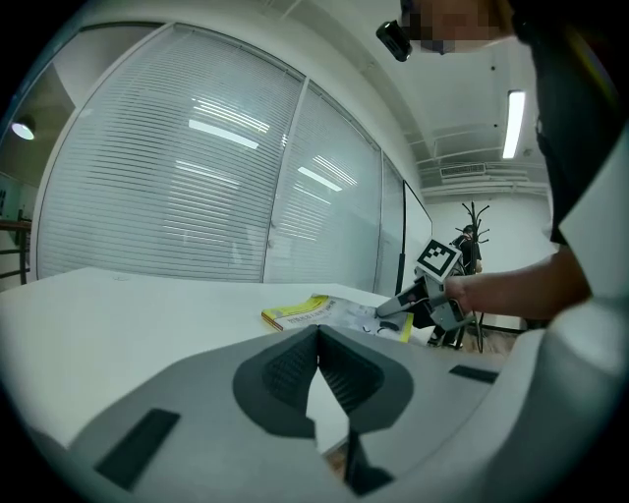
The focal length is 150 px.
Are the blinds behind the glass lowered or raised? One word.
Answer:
Lowered
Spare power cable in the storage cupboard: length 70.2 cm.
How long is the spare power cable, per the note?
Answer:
70.2 cm
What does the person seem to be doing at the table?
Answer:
handling a flat printed item with a gripper
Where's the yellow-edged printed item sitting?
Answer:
It's on the white table.
Looking at this photo, what's the depth of the point at (303,239)? Answer in a sentence.
Answer:
The camera sees the point at (303,239) at a depth of 786 mm.
